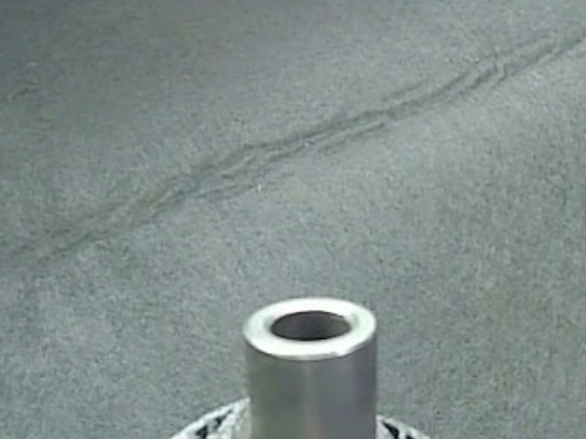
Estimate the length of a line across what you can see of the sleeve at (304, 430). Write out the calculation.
True size ≈ 2.0 cm
Edges: (251, 430), (376, 430)
Size in the image = 376 - 251 = 125 px
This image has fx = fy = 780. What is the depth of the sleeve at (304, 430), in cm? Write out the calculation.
Depth = focal length × true size / size in the image = 780 × 2.0 / 125 = 12.5 cm
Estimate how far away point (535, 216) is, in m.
0.336
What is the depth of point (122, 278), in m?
0.286
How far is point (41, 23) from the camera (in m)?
0.346
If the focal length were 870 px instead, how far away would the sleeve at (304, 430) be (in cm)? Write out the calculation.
Depth = focal length × true size / size in the image = 870 × 2.0 / 125 = 13.9 cm
